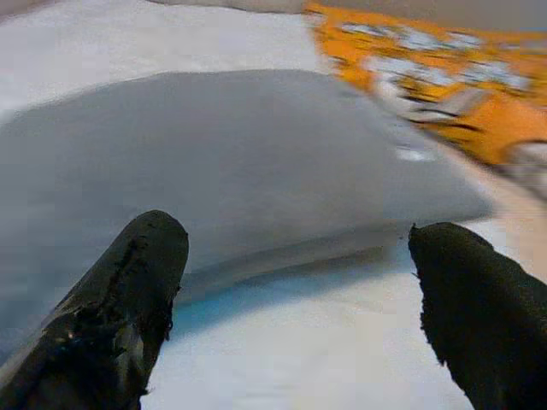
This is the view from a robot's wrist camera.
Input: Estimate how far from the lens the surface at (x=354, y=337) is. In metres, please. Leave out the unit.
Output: 0.279
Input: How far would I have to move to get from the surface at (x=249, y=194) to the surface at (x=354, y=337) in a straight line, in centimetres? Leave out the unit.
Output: 15.4
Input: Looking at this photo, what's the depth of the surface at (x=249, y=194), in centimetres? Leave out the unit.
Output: 21.5
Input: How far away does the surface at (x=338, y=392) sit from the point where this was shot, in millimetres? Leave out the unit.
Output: 253
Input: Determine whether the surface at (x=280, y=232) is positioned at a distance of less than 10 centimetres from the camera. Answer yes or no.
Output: no
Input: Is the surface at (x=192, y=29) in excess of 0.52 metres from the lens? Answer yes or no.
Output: yes
